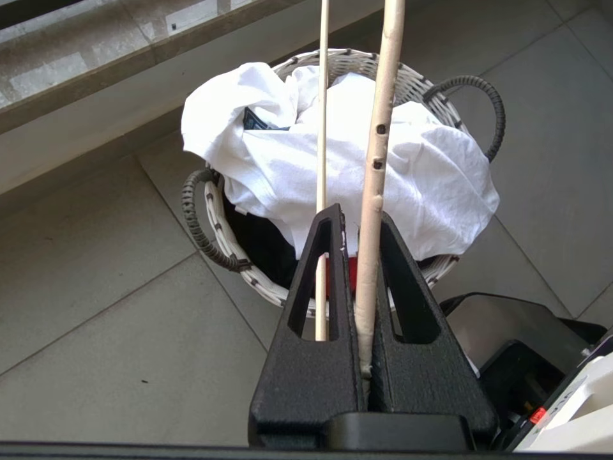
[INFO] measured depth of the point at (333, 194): 19 inches
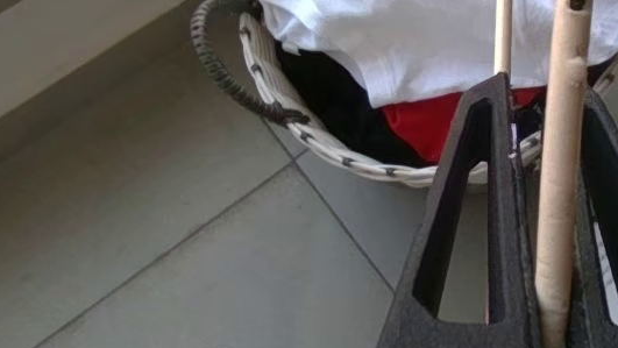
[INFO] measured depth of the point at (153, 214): 41 inches
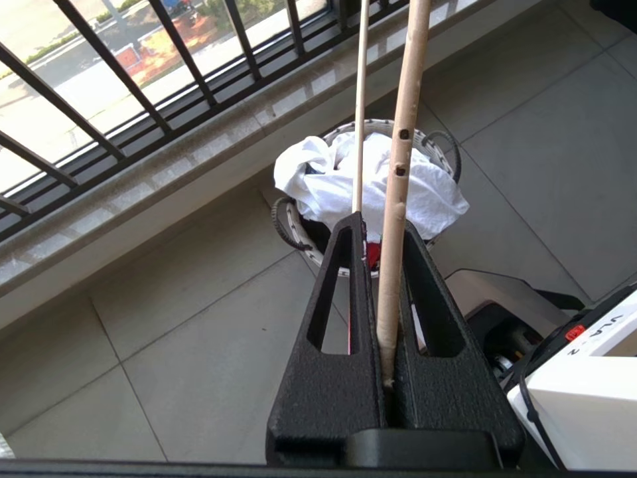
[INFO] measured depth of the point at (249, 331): 50 inches
